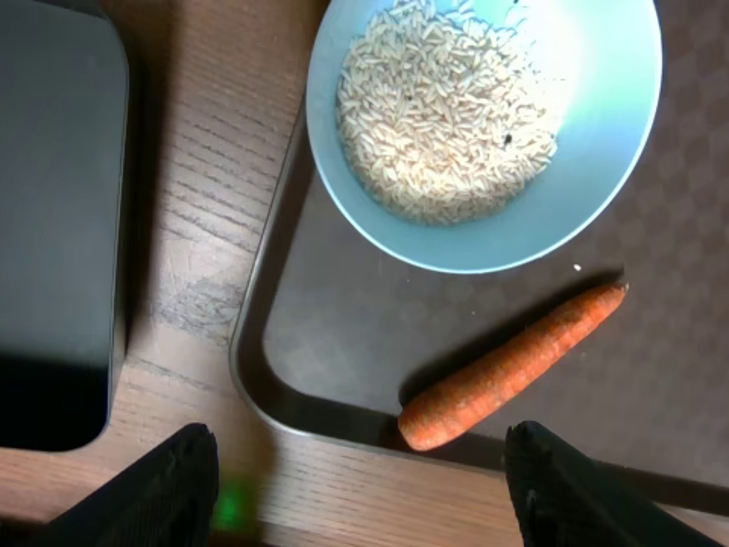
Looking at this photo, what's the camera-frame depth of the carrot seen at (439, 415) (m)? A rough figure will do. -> 0.24 m
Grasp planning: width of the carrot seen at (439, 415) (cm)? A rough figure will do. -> 2 cm
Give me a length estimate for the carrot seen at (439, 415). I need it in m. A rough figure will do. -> 0.13 m
